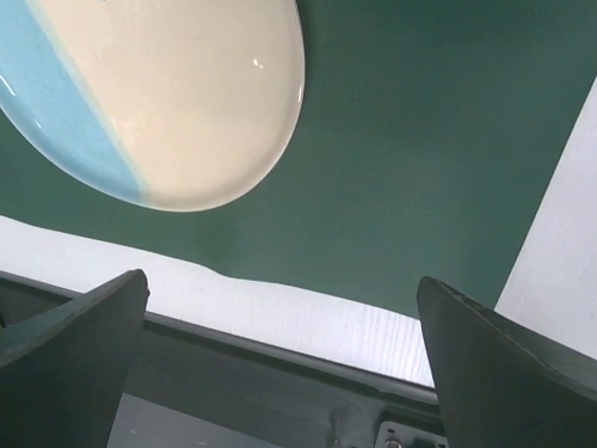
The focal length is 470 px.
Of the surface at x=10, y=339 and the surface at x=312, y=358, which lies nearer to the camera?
The surface at x=10, y=339
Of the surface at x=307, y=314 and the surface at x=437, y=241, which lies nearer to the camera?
The surface at x=437, y=241
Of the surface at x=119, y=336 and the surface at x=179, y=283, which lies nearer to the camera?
The surface at x=119, y=336
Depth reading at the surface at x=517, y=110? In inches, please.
8.5 inches
